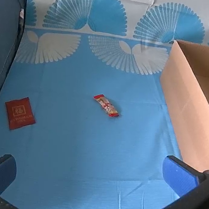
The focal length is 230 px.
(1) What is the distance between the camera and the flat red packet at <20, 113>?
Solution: Around 48.9 centimeters
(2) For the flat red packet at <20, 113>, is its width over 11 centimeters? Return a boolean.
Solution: False
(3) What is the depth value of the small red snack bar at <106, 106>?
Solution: Around 53.5 centimeters
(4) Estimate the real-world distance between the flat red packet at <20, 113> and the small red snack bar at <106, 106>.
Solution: Around 20.1 centimeters
